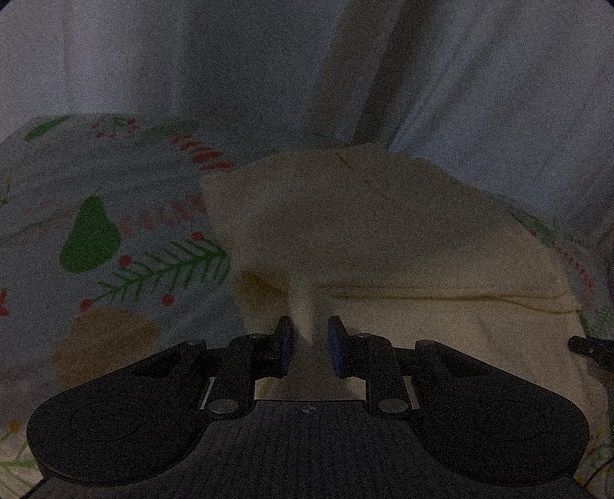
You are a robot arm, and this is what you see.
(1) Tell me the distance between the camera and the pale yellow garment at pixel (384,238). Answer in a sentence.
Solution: The pale yellow garment at pixel (384,238) sits about 9.6 inches away.
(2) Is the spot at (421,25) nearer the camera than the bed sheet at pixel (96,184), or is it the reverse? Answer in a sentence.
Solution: That's the bed sheet at pixel (96,184).
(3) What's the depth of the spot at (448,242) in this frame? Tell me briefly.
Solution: Looks like 10.6 inches.
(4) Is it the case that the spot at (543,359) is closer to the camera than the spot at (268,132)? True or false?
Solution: True.
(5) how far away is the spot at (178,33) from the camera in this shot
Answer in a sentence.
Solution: It's roughly 10.1 inches from the lens.
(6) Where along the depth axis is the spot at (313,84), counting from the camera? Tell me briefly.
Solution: Looks like 13.2 inches.
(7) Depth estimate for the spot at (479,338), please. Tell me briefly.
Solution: Around 7.2 inches.
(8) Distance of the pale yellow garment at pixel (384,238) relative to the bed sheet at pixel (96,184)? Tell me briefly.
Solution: Roughly 11.1 inches.
